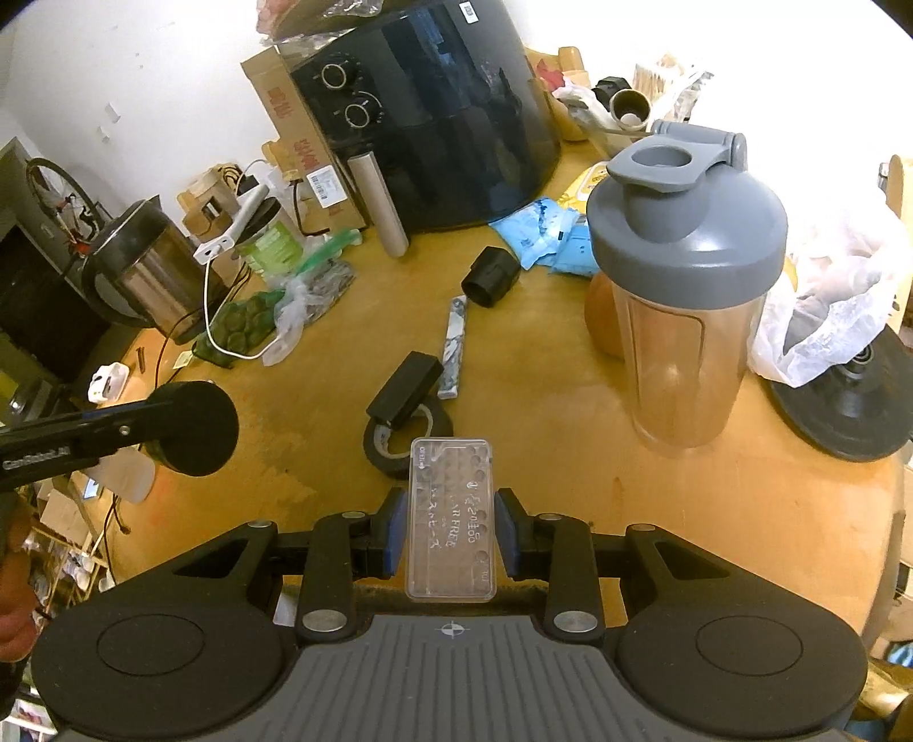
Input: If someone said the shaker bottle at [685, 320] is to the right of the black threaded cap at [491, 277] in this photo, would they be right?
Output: yes
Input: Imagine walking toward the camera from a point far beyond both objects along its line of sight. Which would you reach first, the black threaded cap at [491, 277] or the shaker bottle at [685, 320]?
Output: the black threaded cap
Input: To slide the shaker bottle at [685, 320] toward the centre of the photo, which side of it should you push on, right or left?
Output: right
